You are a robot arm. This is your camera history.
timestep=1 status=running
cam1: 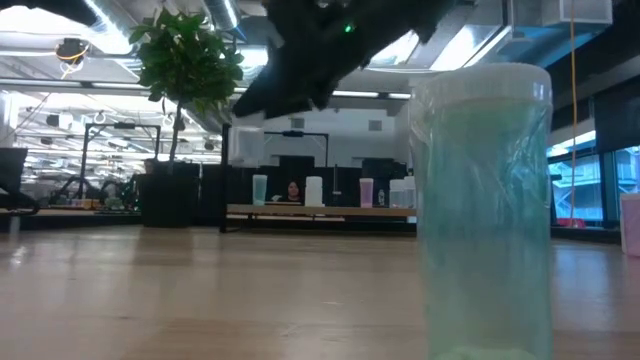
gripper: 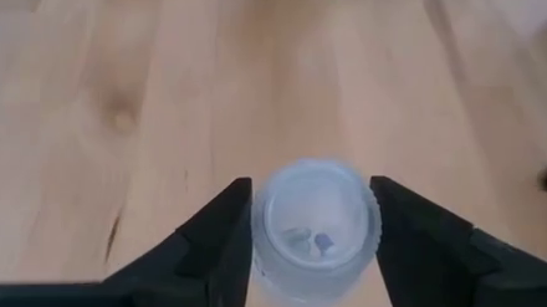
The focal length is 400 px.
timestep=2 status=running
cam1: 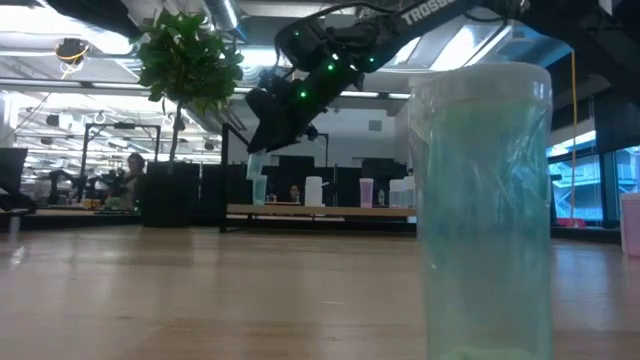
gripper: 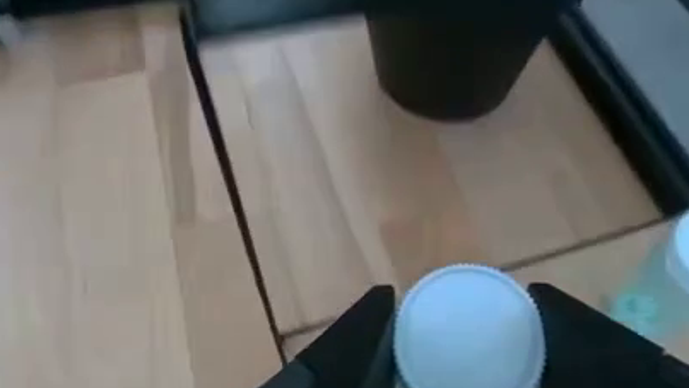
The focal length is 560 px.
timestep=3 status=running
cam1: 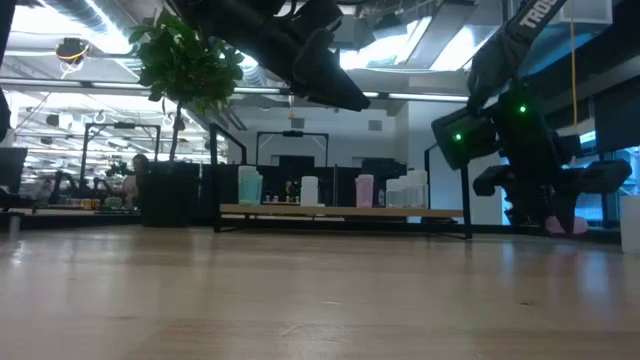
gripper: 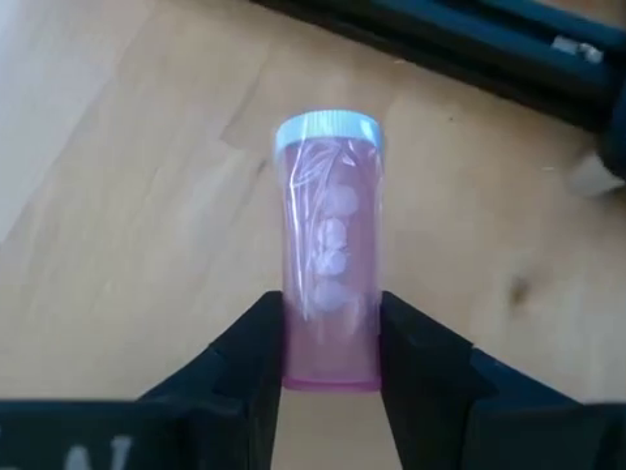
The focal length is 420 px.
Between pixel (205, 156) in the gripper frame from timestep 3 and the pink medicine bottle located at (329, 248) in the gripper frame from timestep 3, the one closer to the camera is the pink medicine bottle located at (329, 248) in the gripper frame from timestep 3.
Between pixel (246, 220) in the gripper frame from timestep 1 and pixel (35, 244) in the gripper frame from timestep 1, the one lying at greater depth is pixel (35, 244) in the gripper frame from timestep 1.
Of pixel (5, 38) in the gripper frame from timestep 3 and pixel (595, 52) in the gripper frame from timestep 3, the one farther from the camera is pixel (5, 38) in the gripper frame from timestep 3.
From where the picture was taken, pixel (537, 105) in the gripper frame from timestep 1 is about 12 inches away.
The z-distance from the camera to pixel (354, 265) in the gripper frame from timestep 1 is 4 inches.
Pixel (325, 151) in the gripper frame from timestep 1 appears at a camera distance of 11 inches.
